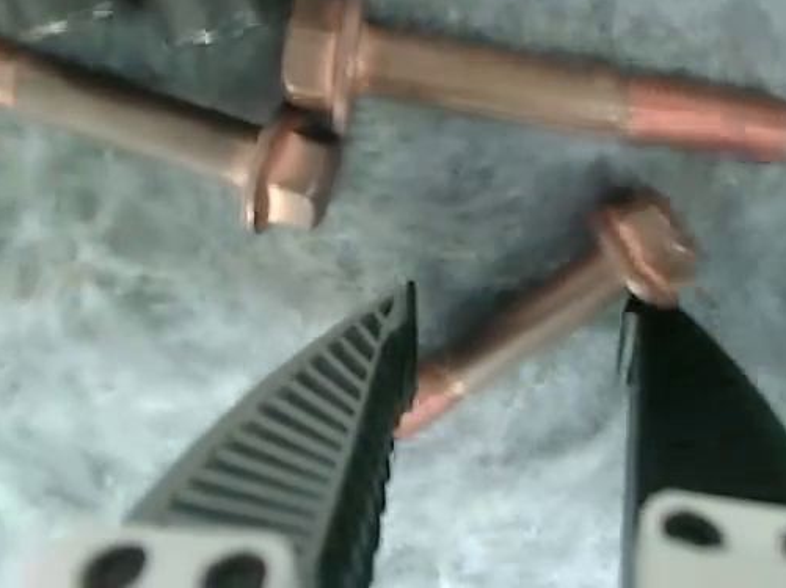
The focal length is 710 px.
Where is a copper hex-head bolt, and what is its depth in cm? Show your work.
Location: (342, 58)
Edges: (286, 46), (713, 151)
Size in pixels = sqrt((713 - 286)**2 + (151 - 46)**2) = 440 px
Real size ~ 6.4 cm
Distance = focal length * real size / size in pixels = 710 * 6.4 / 440 = 10.3 cm
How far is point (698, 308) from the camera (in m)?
0.128
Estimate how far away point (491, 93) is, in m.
0.102
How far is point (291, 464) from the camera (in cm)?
8.6
